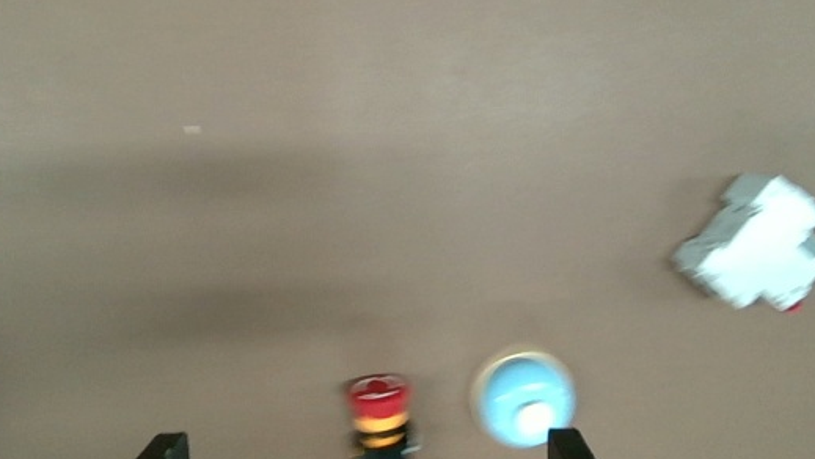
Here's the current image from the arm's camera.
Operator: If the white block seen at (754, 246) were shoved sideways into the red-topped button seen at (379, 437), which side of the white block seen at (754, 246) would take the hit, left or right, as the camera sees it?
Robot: left
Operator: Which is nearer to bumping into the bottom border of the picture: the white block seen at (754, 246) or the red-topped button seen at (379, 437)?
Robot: the red-topped button
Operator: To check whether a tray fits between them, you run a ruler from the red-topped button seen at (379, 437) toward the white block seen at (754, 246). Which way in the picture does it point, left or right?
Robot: right
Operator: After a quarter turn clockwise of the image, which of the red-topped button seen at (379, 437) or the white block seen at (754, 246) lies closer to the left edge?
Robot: the red-topped button
